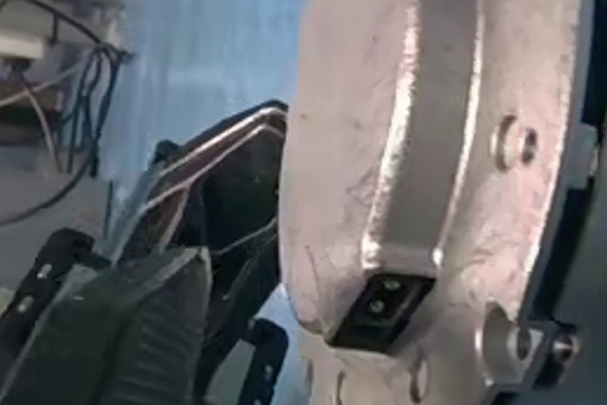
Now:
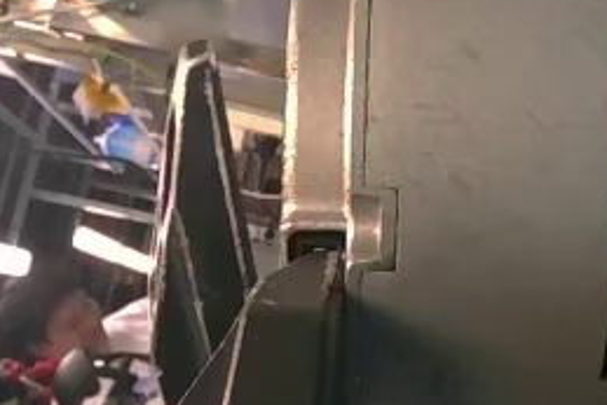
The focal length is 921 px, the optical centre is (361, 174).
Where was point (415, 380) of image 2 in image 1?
moved
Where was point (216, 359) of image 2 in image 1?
on the gripper
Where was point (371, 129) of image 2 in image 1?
moved
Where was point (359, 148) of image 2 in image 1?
moved
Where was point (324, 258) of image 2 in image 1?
on the gripper
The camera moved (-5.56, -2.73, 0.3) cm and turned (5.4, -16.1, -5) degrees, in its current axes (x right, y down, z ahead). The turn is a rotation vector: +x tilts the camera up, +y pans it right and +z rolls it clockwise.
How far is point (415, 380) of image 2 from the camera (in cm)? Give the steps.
In image 1: it moved, so can't triangulate
Depth: about 9.1 cm
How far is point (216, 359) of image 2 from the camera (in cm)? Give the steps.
In image 1: it moves with the camera, so can't triangulate
Depth: about 7.5 cm
